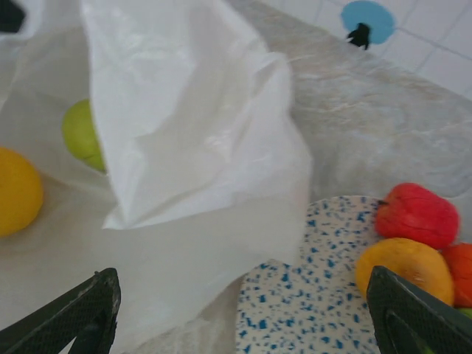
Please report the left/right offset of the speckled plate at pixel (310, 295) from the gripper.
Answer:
Right 0.059 meters.
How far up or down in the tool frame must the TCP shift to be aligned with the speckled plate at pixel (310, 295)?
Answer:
Down 0.129 meters.
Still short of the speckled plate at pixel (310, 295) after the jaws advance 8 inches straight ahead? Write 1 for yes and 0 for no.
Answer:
0
